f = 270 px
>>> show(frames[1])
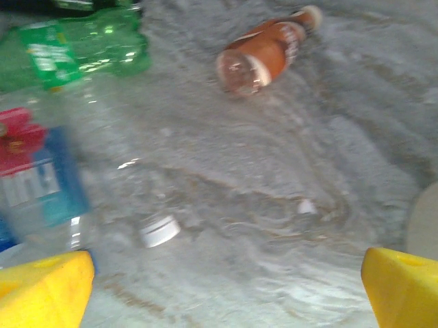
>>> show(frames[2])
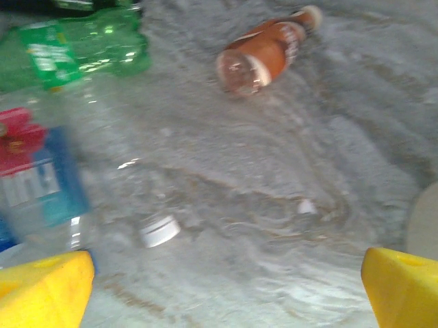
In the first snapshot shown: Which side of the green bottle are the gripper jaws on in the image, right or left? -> right
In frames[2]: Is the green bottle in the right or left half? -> left
